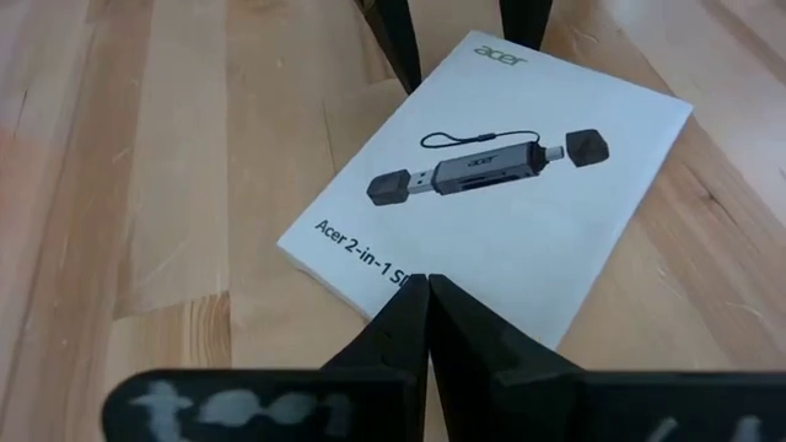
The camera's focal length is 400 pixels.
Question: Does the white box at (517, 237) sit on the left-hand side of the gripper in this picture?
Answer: no

